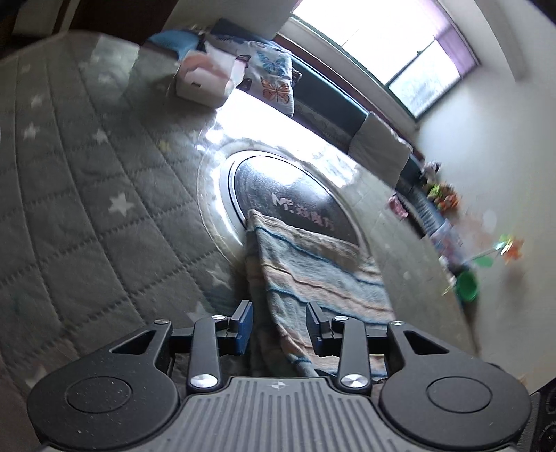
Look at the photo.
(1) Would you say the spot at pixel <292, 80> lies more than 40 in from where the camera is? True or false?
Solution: true
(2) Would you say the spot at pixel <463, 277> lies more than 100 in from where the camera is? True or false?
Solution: false
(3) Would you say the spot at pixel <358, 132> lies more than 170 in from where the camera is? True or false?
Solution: false
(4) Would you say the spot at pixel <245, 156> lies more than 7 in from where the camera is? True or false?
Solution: true
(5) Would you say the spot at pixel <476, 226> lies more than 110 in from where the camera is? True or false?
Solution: false
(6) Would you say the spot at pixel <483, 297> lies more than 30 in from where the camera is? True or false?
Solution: true
